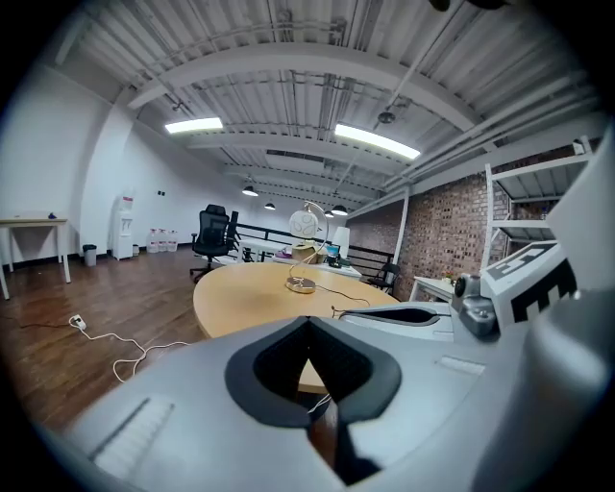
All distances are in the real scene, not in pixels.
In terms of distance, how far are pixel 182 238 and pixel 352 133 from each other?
4.661 meters

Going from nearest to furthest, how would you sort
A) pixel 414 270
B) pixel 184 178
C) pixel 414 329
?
pixel 414 329, pixel 414 270, pixel 184 178

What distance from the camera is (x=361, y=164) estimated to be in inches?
104.23

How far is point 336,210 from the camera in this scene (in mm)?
3897

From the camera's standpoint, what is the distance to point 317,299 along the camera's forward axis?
0.594m

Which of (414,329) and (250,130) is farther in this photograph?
(250,130)

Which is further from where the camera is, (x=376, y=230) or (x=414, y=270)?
(x=376, y=230)

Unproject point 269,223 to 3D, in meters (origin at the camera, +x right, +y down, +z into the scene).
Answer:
(-1.392, -0.816, 5.259)

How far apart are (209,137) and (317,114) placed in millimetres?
2631

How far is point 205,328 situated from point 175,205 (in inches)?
168.15

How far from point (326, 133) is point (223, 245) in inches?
110.91

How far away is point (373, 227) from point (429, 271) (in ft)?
8.760

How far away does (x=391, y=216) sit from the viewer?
3.536 meters

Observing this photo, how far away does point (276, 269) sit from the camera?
0.927 m

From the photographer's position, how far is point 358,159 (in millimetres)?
2618

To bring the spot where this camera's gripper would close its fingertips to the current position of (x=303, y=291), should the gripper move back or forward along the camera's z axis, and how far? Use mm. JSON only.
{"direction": "forward", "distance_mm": 523}

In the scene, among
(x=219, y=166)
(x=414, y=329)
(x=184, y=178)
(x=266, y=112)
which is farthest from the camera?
(x=219, y=166)

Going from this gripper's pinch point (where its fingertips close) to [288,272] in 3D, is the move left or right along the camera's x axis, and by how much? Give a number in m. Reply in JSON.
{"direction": "left", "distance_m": 0.126}

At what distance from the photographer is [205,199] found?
12.961 ft

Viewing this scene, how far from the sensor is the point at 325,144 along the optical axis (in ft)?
8.452

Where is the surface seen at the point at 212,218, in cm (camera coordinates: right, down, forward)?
(-158.8, -45.2, 217.9)

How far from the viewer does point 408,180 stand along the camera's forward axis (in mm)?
2561

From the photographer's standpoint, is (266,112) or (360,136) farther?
(266,112)

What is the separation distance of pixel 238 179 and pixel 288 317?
655.5 centimetres

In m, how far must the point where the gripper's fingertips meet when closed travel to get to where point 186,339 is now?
1.453

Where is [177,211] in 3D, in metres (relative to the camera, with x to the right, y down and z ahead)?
(-3.401, -0.879, 3.009)

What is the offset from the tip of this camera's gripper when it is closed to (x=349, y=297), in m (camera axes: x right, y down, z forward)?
(0.197, 0.200, 0.557)
